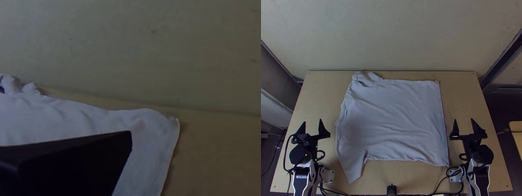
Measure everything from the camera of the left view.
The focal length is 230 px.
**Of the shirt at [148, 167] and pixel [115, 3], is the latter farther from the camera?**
Yes.

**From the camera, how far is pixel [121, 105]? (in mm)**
571

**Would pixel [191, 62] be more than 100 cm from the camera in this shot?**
No.

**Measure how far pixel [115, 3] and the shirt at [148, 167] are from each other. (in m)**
0.427

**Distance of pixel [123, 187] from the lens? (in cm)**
28.3

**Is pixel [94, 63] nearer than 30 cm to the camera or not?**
No.

